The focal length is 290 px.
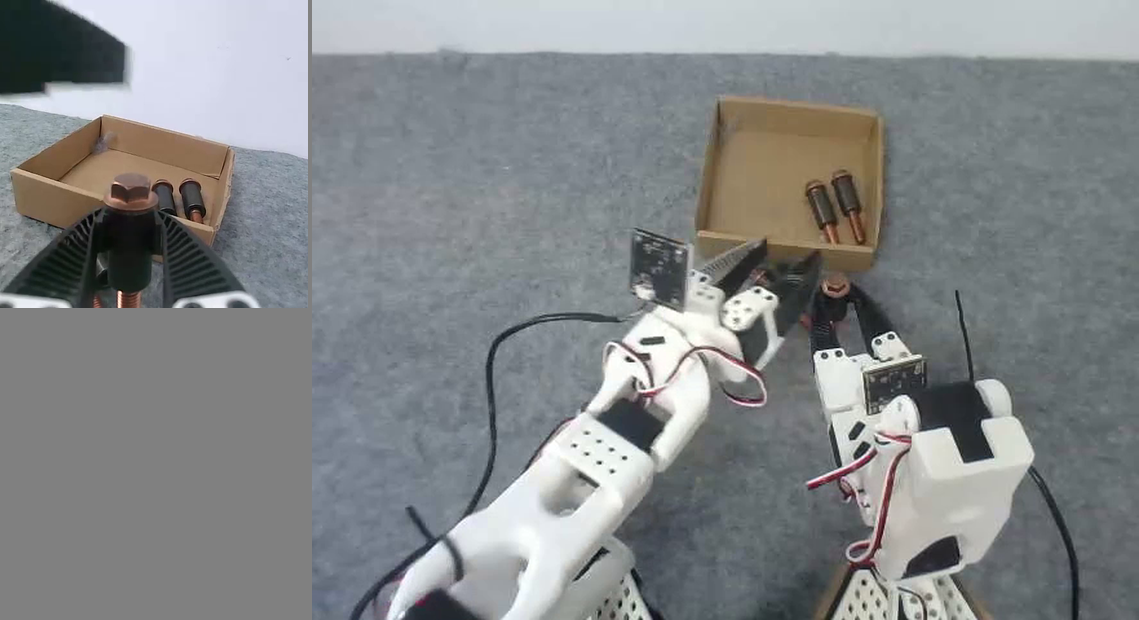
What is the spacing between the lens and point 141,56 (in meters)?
0.396

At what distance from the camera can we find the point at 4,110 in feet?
1.461

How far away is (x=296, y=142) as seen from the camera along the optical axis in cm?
39.9

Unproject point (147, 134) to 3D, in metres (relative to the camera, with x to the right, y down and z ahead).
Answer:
(-0.007, -0.022, 0.327)

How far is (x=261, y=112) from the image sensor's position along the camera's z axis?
39.2cm

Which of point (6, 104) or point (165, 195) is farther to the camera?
point (6, 104)

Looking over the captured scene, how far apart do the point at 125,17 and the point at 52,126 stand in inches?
7.01

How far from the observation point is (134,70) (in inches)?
15.96

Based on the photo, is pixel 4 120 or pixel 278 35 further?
pixel 4 120

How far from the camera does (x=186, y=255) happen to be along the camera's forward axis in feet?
0.306

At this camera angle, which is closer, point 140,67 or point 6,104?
point 140,67

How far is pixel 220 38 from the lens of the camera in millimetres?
365

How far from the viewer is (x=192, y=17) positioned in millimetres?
362

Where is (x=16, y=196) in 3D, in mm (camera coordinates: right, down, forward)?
(-107, 33, 224)

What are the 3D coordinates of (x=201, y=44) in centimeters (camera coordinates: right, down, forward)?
(6.1, -14.0, 37.3)

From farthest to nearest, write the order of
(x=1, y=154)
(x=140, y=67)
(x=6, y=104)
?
(x=6, y=104)
(x=140, y=67)
(x=1, y=154)

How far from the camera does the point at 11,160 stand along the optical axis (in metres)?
0.311

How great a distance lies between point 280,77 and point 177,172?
18.2 centimetres

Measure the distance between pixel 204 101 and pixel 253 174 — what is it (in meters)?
0.123

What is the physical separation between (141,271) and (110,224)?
0.087ft

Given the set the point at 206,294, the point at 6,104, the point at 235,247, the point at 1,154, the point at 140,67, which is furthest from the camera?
the point at 6,104

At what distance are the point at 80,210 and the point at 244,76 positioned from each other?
28.1 cm

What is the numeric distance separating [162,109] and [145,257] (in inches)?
12.61
